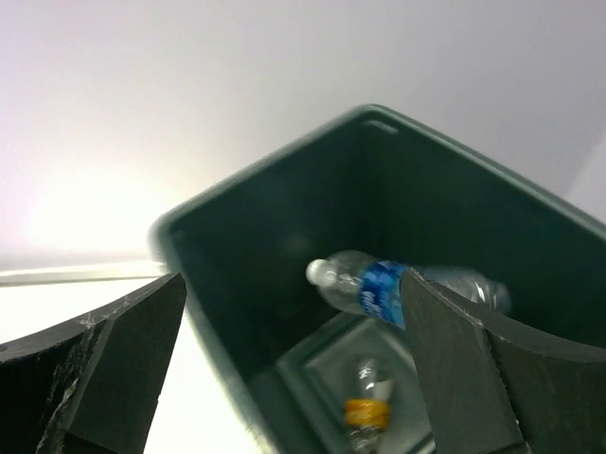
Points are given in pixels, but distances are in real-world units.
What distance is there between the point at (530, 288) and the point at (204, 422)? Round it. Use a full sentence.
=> distance from the point at (530, 288) to the point at (204, 422) is roughly 48 cm
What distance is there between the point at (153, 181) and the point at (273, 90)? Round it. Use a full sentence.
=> distance from the point at (153, 181) to the point at (273, 90) is roughly 25 cm
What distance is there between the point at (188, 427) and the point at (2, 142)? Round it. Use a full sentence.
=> distance from the point at (188, 427) to the point at (2, 142) is roughly 50 cm
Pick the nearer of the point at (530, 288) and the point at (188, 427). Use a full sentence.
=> Between the point at (188, 427) and the point at (530, 288), the nearer to the camera turns out to be the point at (530, 288).
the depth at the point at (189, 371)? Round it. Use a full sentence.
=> In camera coordinates, the point at (189, 371) has a depth of 61 cm.
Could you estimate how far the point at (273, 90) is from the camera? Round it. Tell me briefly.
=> The point at (273, 90) is at a depth of 47 cm.
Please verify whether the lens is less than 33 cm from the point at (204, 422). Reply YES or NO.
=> NO
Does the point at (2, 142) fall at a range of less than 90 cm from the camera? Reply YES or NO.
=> YES
